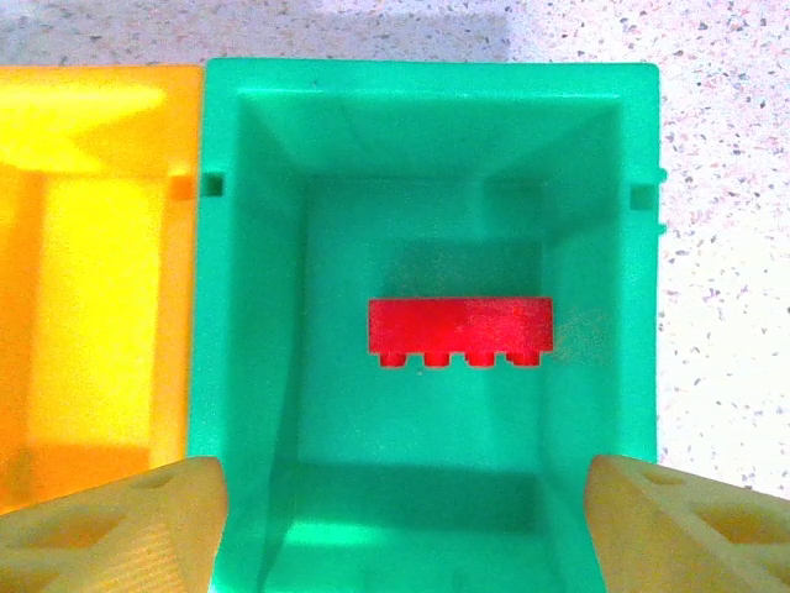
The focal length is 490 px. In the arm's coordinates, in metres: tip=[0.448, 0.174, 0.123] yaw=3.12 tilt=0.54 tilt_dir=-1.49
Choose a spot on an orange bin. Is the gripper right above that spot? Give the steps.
Orange bin: pixel (100, 284)
Going straight down, the gripper lands at: (418, 407)
Gap right in the image ≈ -0.138 m
Gap up in the image ≈ 0.052 m
Image right, in the arm's axes = (cos(yaw), sin(yaw)) = (cos(3.12), sin(3.12)) = (-1.000, 0.022)
Image up, in the arm's axes = (-sin(yaw), cos(yaw)) = (-0.022, -1.000)
Move = gap right · image right + gap up · image up = -0.138 · (-1.000, 0.022) + 0.052 · (-0.022, -1.000) = (0.137, -0.055) m
Goal = tip + move = (0.448, 0.174) + (0.137, -0.055) = (0.585, 0.119) m
Distance to move = √(0.137² + (-0.055)²) = 0.148 m
Lined up (within 0.02 m)? 0.148 ≥ 0.02, so no
